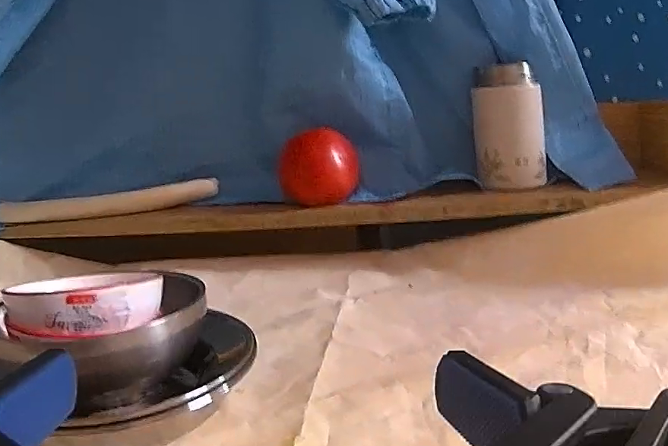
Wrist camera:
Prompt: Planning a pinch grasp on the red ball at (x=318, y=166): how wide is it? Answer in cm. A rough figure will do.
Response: 7 cm

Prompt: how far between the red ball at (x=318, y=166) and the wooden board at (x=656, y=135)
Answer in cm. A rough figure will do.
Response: 34 cm

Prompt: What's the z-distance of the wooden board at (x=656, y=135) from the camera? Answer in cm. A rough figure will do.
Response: 44 cm

